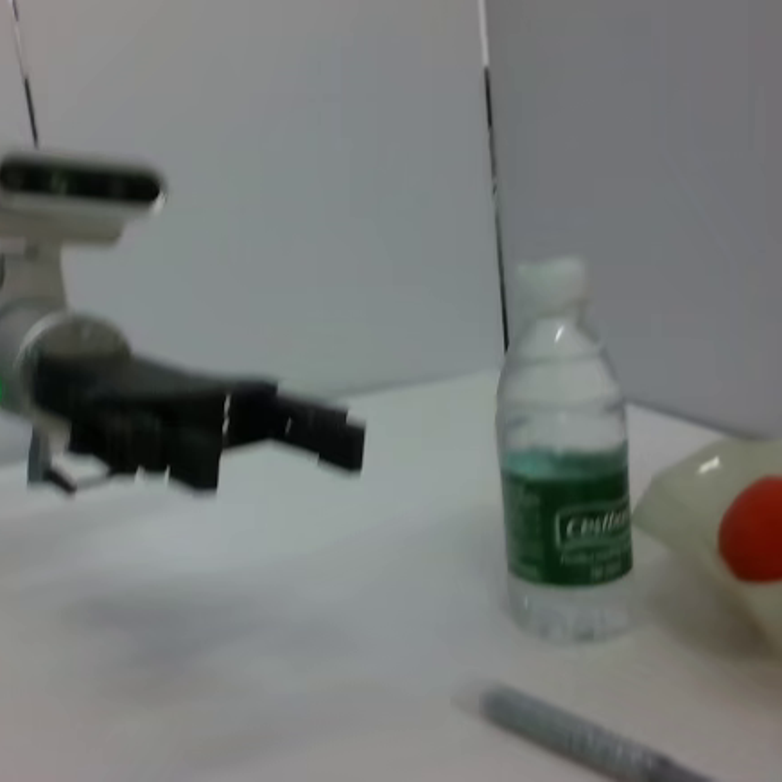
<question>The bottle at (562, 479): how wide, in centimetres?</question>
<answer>Looks like 5.9 centimetres.</answer>
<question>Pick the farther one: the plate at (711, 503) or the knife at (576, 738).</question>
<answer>Probably the plate.</answer>
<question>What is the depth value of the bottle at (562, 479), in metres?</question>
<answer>It's 0.487 metres away.</answer>
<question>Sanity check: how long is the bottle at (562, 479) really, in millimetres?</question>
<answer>It's about 175 millimetres long.</answer>
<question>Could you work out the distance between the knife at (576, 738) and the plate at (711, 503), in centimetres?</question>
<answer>That's roughly 19.4 centimetres.</answer>
